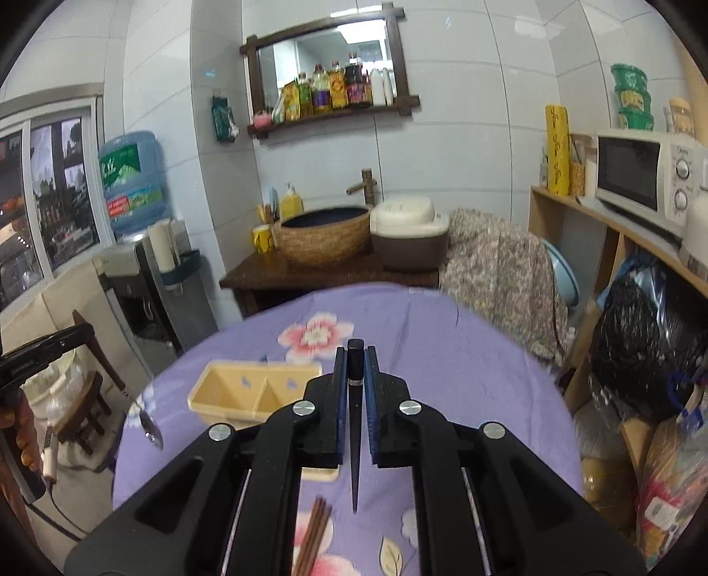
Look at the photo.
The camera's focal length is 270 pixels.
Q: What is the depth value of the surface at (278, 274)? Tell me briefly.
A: 93.1 cm from the camera.
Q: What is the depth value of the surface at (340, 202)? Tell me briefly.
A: 121.4 cm from the camera.
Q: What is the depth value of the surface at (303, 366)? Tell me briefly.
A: 28.0 cm from the camera.
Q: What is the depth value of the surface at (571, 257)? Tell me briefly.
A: 95.5 cm from the camera.
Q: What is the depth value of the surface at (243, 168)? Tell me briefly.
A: 109.4 cm from the camera.
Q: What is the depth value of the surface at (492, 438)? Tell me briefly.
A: 6.1 cm from the camera.
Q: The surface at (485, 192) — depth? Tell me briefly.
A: Around 106.3 cm.
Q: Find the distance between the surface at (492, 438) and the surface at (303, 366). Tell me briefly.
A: They're about 24.3 cm apart.
